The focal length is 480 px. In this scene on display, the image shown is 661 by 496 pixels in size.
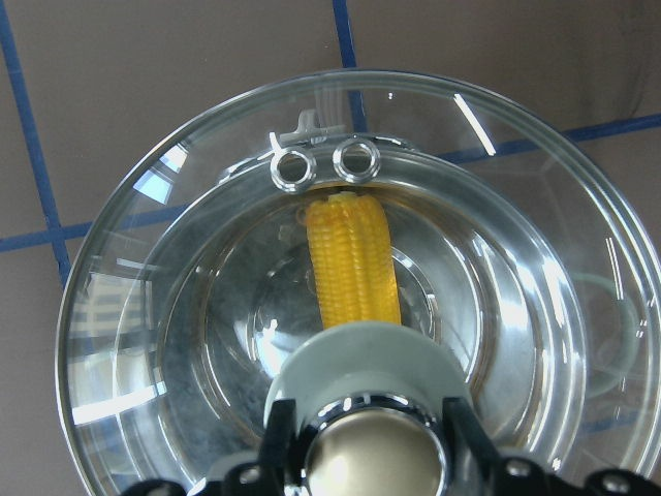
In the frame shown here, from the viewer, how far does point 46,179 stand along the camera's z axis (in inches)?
13.91

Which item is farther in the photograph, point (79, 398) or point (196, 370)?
point (196, 370)

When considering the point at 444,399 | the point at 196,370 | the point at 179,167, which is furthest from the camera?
the point at 196,370

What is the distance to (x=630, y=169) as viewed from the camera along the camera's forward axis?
1.196ft

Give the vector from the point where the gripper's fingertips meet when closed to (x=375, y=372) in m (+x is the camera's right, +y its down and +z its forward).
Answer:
(0.002, -0.019, -0.006)

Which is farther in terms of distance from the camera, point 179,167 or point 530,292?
point 530,292

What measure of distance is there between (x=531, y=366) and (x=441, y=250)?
0.080 metres

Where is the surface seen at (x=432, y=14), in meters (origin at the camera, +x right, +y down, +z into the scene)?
(0.069, -0.167, 0.346)

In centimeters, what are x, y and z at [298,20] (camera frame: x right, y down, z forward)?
(-2.7, -16.2, 34.4)

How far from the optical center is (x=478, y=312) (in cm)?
28.5

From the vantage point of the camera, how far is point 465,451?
0.424 ft

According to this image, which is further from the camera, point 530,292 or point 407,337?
point 530,292

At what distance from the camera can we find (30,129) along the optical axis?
0.348m

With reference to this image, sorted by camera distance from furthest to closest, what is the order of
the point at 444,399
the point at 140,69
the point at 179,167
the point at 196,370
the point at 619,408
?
the point at 140,69, the point at 196,370, the point at 619,408, the point at 179,167, the point at 444,399

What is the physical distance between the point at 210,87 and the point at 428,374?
27.6 centimetres

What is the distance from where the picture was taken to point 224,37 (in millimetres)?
344

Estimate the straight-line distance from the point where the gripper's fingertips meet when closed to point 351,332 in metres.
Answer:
0.031

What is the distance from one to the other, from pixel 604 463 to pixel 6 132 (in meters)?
0.429

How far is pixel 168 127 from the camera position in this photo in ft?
1.152

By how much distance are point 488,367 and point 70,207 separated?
1.034ft

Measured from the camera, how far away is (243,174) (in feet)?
0.701

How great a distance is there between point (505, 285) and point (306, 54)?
0.215 meters

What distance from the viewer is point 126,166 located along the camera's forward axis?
0.354 metres

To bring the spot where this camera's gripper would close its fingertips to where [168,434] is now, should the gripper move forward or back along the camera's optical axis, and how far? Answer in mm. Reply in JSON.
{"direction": "forward", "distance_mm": 72}

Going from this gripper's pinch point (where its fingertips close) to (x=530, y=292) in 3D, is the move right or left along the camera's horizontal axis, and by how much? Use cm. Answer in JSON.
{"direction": "right", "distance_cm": 9.2}

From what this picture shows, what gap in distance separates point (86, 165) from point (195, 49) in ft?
0.388

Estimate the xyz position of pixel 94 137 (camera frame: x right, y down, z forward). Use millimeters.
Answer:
(-178, -79, 351)
